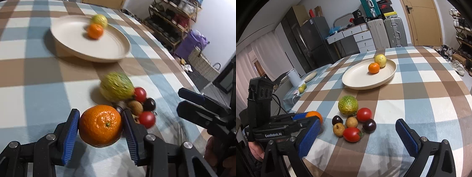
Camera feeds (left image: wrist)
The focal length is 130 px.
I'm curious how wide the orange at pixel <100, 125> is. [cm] Approx. 4.0cm.
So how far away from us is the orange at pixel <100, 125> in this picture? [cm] Approx. 10.3cm.
